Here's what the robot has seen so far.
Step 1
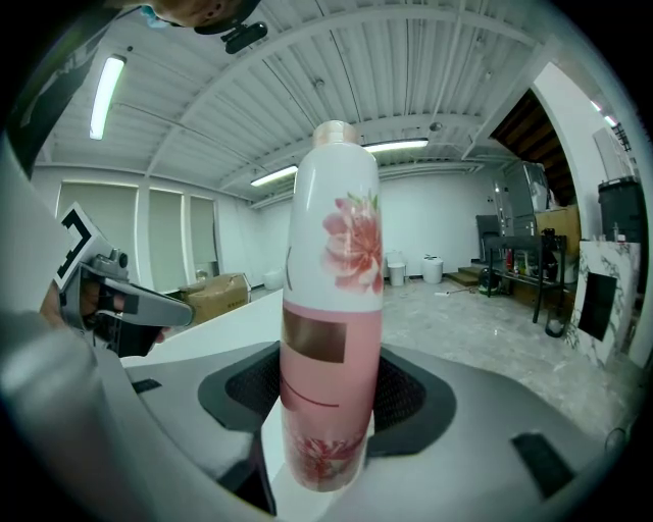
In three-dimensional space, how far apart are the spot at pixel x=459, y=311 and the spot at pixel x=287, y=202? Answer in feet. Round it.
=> 14
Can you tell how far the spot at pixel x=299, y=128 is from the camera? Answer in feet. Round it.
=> 6
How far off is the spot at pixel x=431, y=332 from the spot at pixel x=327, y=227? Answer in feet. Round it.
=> 6
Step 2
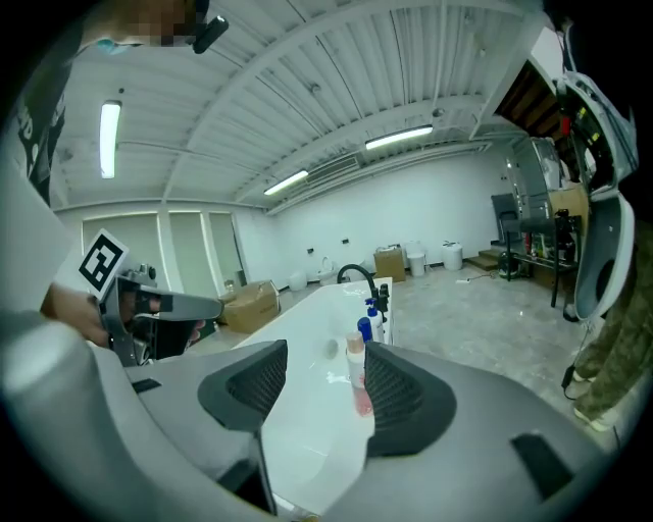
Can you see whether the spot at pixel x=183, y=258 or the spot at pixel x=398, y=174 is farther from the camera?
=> spot at pixel x=398, y=174
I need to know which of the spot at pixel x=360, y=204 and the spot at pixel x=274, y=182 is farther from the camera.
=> spot at pixel x=360, y=204
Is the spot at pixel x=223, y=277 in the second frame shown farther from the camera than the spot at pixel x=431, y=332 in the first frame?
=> yes
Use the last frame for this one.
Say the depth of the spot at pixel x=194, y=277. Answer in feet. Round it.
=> 9
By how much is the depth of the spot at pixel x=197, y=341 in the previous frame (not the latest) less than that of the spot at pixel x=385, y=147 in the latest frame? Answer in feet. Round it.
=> 8
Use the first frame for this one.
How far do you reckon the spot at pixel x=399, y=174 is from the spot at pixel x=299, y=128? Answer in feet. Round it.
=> 8
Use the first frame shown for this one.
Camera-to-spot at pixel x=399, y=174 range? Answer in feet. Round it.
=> 10
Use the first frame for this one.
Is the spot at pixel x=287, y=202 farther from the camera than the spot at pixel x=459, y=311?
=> yes
